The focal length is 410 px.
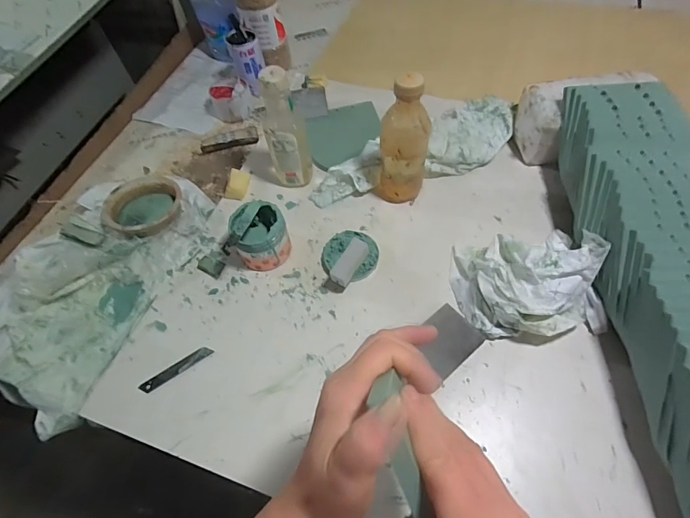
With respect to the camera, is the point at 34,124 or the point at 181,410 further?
the point at 34,124

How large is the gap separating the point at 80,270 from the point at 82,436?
3.329 feet

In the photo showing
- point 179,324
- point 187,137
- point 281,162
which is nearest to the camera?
point 179,324

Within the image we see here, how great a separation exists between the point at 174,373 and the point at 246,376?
0.100 meters

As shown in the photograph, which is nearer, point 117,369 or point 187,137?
point 117,369

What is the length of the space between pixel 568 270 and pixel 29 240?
33.61 inches

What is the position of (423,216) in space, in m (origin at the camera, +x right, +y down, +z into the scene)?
(0.129, -0.070, 0.667)

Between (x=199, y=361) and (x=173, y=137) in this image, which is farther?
(x=173, y=137)

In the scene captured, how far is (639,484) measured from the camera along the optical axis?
44.6 cm

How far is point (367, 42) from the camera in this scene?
93.5cm

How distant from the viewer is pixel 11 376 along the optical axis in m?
0.590

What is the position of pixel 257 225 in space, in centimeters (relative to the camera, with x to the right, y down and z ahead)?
(-14.1, -5.3, 65.1)

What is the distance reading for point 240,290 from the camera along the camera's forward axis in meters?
0.616

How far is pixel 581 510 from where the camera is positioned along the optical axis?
1.446 ft

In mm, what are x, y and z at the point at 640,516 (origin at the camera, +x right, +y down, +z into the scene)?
(315, 275, 432)

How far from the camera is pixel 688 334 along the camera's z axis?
1.308 feet

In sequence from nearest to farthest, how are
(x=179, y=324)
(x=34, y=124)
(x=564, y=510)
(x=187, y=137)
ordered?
(x=564, y=510) → (x=179, y=324) → (x=187, y=137) → (x=34, y=124)

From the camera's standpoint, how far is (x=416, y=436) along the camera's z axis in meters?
0.218

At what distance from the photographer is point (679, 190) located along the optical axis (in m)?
0.513

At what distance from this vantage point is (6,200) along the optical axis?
1403mm

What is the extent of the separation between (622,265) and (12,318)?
844 millimetres

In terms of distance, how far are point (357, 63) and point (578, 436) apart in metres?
0.806

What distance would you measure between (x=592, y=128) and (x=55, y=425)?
33.39 inches
